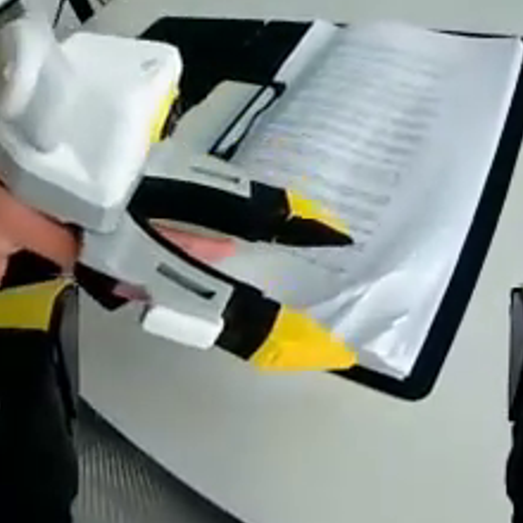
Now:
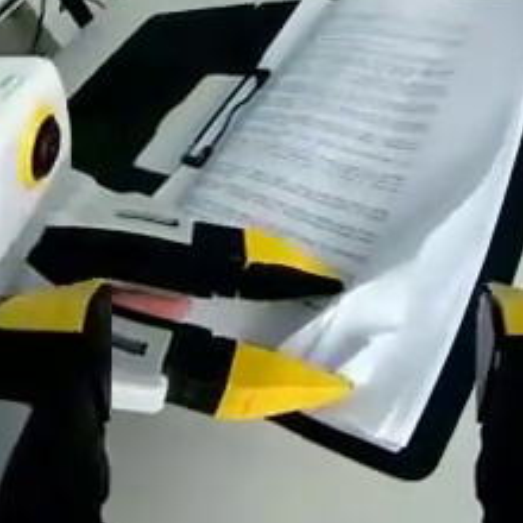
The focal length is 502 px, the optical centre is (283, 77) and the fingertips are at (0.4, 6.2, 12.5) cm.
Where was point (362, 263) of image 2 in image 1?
[369, 235]
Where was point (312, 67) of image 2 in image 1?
[325, 85]
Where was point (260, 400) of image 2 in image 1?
[288, 352]
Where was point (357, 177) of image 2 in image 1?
[364, 173]
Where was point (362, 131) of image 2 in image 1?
[367, 139]
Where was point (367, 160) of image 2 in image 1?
[371, 161]
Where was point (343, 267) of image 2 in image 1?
[356, 240]
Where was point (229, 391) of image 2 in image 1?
[267, 341]
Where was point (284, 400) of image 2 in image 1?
[308, 357]
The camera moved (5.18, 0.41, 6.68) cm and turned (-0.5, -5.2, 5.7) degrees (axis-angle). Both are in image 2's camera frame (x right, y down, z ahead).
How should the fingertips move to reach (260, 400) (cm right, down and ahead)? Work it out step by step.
Same point in image 1: (288, 352)
Lens distortion: too large to triangulate
Depth ~ 14.0 cm
Right of the camera ~ -0.8 cm
Down from the camera ~ 10.6 cm
From the fingertips = (right, down, depth) - fingertips = (-0.8, 10.6, 14.0) - (0.4, 6.2, 12.5) = (-1.2, 4.4, 1.5) cm
Between the fingers? no
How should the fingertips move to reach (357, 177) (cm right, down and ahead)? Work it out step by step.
Same point in image 1: (364, 173)
Lens distortion: small
Without the rotation = (364, 173) rotated by (0.5, 5.2, -5.7) degrees = (421, 159)
Disparity in x = 421 - 357 = 64 px
Pixels from centre = 421 - 283 = 138 px
Depth = (focal length * move right - pixels from centre * move ahead) / disparity = (502 * 5.18 - 138 * 6.68) / 64 = (2600.36 - 921.84) / 64 = 1678.52 / 64 = 26.2 cm
Right of the camera = (x - centre x) * depth / focal length = (357 - 283) * 26.2 / 502 = 3.9 cm
Down from the camera = (y - centre y) * depth / focal length = (177 - 77) * 26.2 / 502 = 5.2 cm
From the fingertips = (right, down, depth) - fingertips = (3.9, 5.2, 26.2) - (0.4, 6.2, 12.5) = (3.5, -1.0, 13.7) cm
Between the fingers? no
